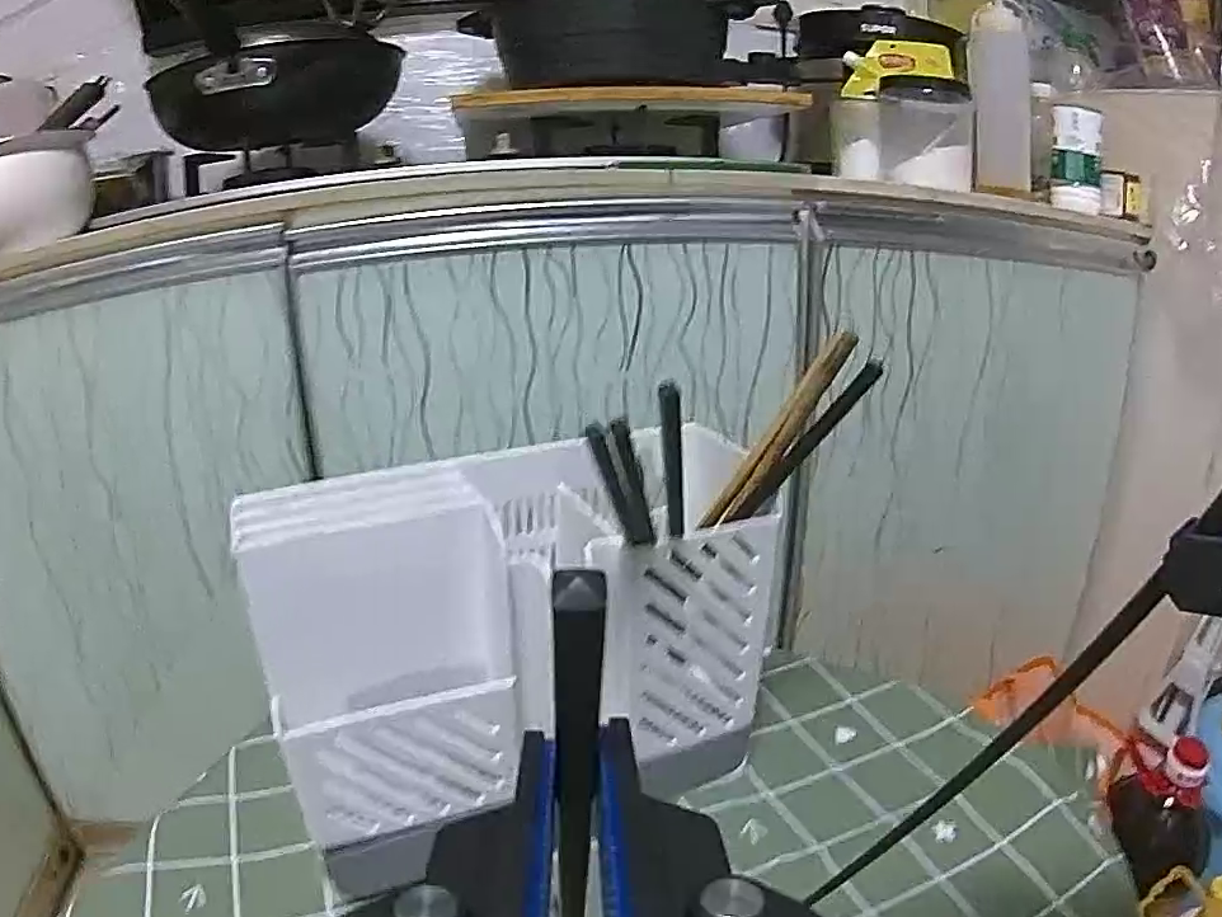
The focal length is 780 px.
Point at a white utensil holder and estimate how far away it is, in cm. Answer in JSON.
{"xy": [691, 605], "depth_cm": 35.4}
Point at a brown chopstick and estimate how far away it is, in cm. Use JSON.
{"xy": [797, 410], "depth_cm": 32.7}
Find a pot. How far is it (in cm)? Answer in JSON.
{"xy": [592, 32], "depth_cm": 71.4}
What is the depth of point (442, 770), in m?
0.336
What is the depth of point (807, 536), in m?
0.743
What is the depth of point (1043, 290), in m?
0.651
